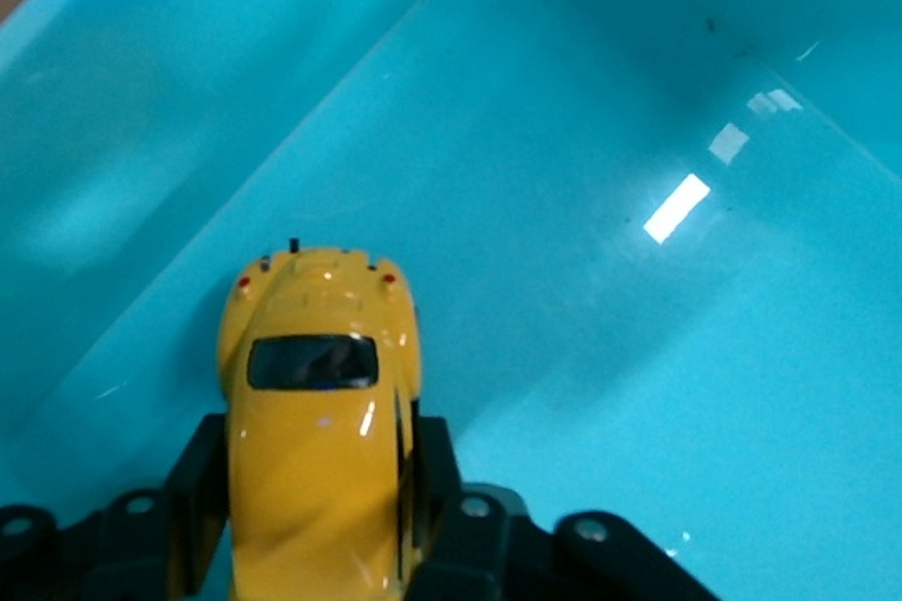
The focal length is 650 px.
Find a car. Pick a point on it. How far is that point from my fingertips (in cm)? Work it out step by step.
Where the fingertips would meet: pixel (327, 452), depth ≈ 16.4 cm
Car: pixel (317, 434), depth ≈ 12.5 cm
Ahead = object depth - fingertip depth = 12.5 - 16.4 = -3.9 cm
Right of the fingertips ≈ 0.1 cm
Down from the fingertips ≈ -1.8 cm
Distance = √(ahead² + right² + down²) = √((-3.9)² + 0.1² + (-1.8)²) = 4.3 cm
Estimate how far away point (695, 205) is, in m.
0.171
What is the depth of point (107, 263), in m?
0.150
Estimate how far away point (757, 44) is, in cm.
17.0
